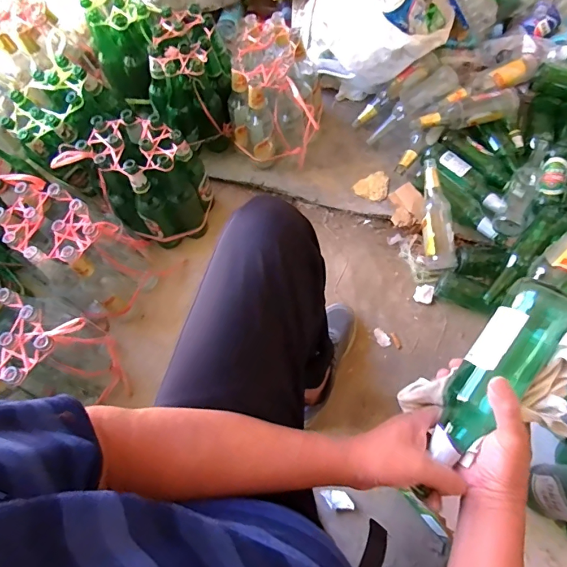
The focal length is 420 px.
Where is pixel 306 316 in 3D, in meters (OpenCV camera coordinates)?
(0.026, 0.038, 0.486)

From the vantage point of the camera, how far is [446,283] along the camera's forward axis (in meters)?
0.921

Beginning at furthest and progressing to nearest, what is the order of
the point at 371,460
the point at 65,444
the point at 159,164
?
the point at 159,164 > the point at 371,460 > the point at 65,444

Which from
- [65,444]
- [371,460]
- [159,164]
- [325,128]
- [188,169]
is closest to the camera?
[65,444]

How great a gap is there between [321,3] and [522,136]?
61.7 cm

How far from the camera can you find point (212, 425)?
42.4cm

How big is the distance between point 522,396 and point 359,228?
65.2 centimetres

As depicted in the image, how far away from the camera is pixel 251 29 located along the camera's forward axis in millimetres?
950

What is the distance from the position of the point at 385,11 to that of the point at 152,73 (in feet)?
1.814

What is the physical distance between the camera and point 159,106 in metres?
1.022

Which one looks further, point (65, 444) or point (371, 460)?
point (371, 460)

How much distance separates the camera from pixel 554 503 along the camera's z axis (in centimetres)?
50.2

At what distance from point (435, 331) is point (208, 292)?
63.1 cm

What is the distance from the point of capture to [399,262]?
994 mm

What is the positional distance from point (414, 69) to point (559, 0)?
391 millimetres

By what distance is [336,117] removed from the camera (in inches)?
45.65

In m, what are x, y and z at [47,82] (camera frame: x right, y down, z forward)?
(-0.508, -0.433, 0.898)

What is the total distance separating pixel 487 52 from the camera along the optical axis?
1.072m

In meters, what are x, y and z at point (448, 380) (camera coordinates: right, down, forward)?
(0.187, 0.110, 0.473)

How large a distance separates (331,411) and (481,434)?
47.1 centimetres

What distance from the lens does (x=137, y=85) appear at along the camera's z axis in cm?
106.5

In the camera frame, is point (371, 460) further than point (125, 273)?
No

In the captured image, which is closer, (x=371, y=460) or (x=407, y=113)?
(x=371, y=460)
